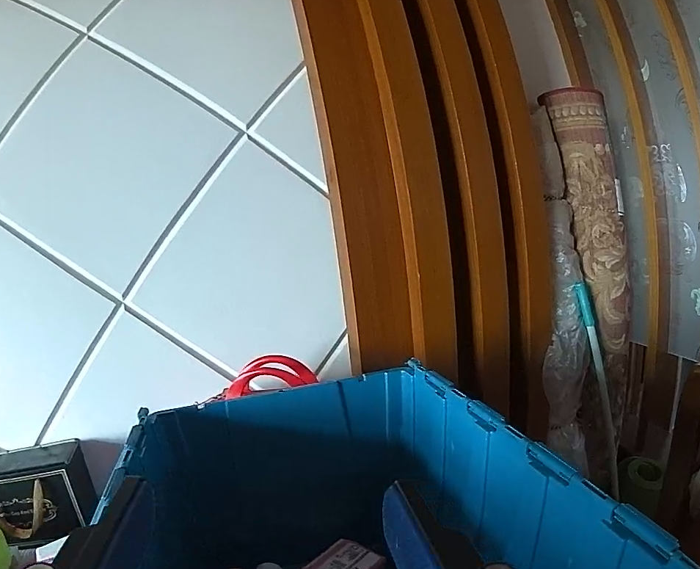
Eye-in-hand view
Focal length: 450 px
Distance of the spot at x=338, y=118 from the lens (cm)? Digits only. 82.9
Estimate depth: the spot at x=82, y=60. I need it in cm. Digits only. 73.9
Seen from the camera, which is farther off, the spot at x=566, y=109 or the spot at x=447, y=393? spot at x=566, y=109
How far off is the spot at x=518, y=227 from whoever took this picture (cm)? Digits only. 96.5
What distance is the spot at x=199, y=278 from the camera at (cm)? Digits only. 85.6
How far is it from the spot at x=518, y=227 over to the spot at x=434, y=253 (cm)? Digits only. 24.8
